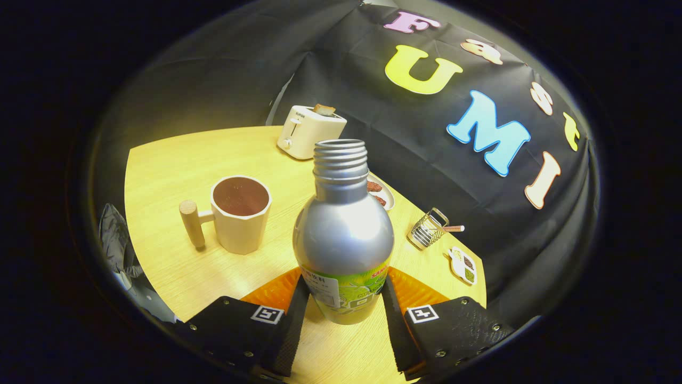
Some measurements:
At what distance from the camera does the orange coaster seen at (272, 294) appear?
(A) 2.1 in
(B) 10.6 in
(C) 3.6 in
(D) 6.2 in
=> (C) 3.6 in
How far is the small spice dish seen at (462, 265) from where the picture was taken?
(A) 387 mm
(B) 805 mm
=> (A) 387 mm
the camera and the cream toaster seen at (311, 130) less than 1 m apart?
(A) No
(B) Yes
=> (B) Yes
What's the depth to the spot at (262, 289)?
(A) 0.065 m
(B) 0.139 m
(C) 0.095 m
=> (C) 0.095 m
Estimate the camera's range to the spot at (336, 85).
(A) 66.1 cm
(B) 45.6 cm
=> (A) 66.1 cm
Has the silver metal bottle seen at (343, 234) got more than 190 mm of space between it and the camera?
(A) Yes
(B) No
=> (B) No
